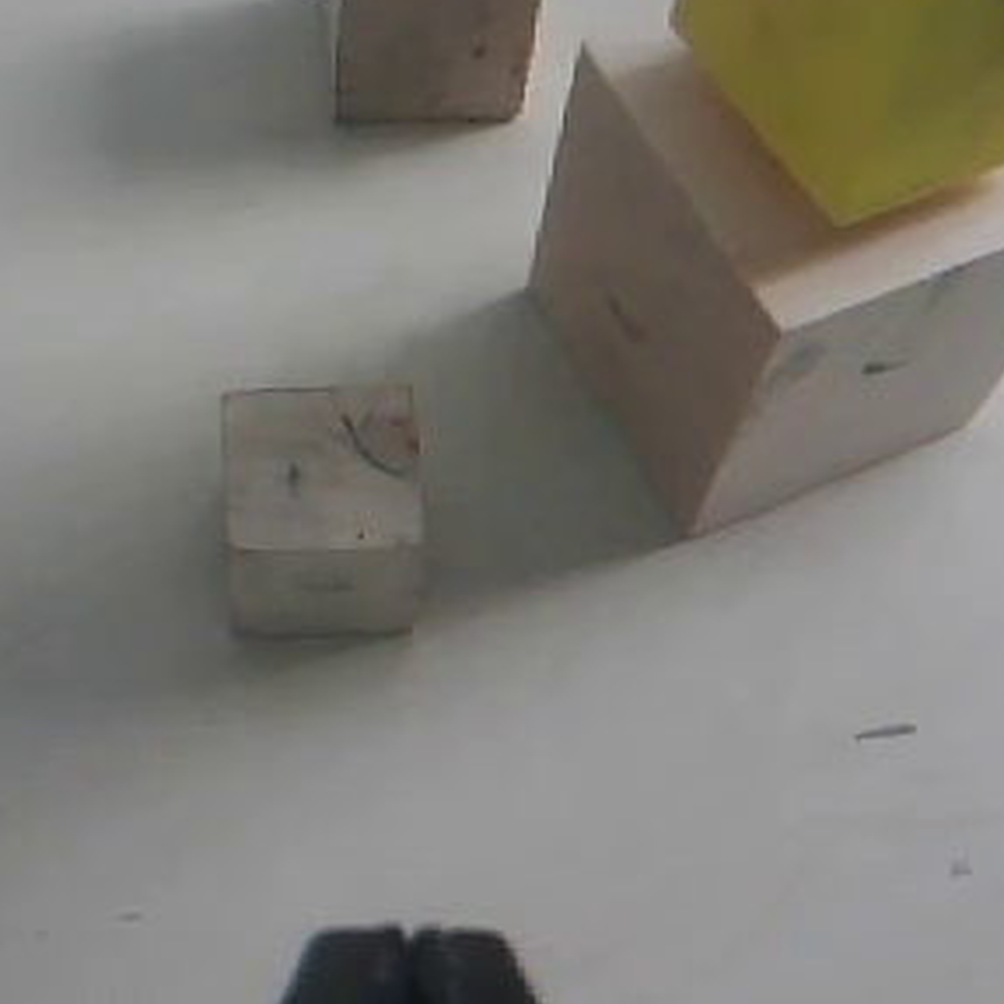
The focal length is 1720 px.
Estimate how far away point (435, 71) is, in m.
0.43
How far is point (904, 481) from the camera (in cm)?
40.3
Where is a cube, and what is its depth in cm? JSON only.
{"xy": [767, 348], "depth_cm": 32.6}
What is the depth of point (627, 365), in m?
0.39
